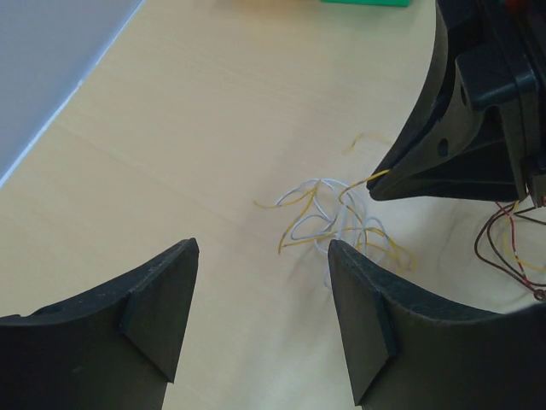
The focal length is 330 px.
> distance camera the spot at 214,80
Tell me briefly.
Looks like 38.1 cm.
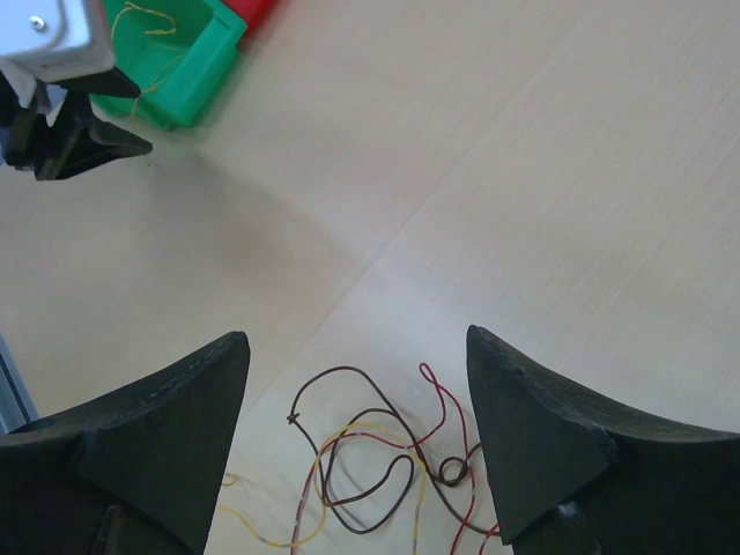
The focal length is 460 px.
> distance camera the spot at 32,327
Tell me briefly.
Looks like 41.8 cm.
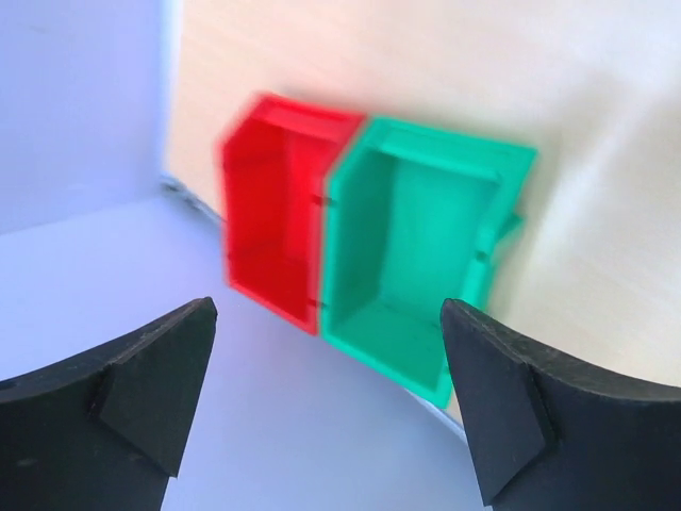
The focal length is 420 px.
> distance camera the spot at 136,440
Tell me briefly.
Looks like 9.5 cm.
